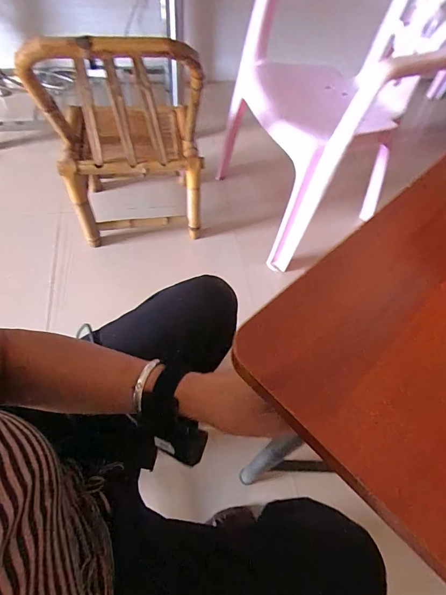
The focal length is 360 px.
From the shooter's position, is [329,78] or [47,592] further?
[329,78]

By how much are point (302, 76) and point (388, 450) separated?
3.884 feet

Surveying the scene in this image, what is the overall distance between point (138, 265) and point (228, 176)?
0.52m

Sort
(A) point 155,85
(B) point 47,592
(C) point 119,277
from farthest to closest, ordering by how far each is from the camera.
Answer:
(A) point 155,85
(C) point 119,277
(B) point 47,592

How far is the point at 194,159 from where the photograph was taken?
3.358ft

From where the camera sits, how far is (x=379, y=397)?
0.22 meters

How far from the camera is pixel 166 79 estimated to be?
1634 millimetres

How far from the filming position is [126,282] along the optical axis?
1299mm

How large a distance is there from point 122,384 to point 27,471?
104 mm

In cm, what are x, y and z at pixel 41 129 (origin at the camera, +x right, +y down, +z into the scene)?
(-66.8, -61.7, 133.1)

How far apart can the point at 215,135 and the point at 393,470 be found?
169.1 cm

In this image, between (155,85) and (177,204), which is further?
(155,85)

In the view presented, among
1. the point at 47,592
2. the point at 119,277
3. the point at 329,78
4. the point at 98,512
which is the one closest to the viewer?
the point at 47,592

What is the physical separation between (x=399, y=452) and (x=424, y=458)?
1.4cm

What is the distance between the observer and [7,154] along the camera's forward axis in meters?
1.36

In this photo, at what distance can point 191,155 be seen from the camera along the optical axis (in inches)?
40.24

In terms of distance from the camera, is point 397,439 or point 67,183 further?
point 67,183

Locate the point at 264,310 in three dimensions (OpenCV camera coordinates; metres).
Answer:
(0.027, 0.009, 0.238)

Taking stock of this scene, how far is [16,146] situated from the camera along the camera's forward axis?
4.437 ft

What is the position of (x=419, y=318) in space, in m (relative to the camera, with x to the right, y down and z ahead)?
(0.135, 0.014, 0.248)

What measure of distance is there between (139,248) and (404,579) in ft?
3.70

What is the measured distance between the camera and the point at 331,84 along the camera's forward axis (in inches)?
44.23

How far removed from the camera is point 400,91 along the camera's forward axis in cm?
100.8
